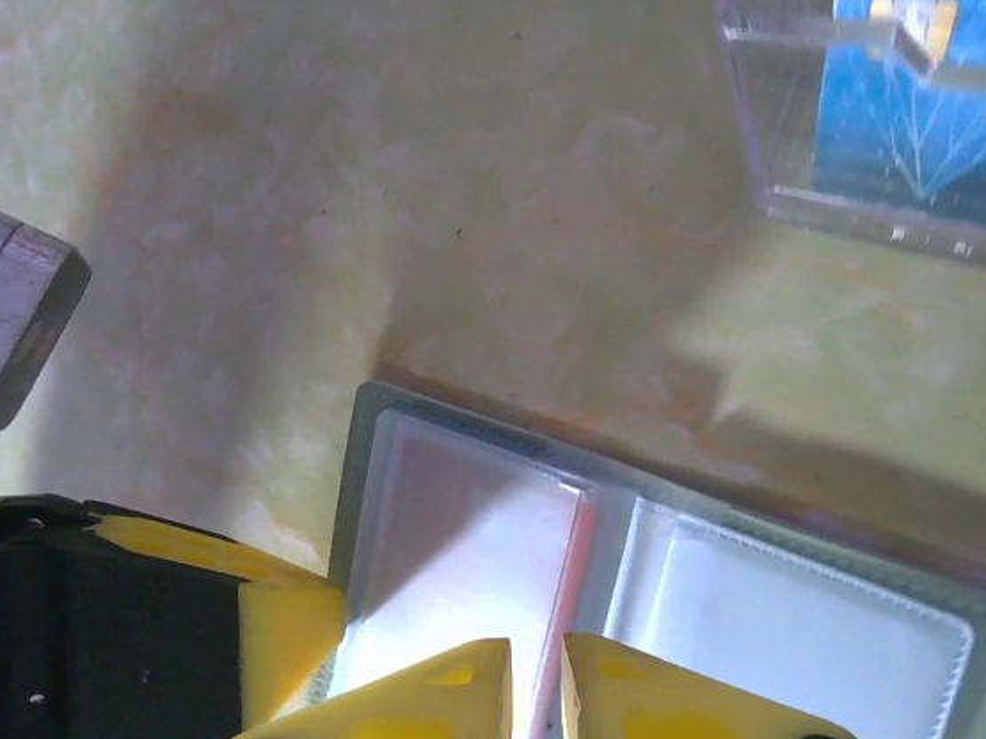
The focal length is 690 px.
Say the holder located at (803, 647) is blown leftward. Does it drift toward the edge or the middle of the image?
the middle

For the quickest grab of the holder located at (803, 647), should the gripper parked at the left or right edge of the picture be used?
right

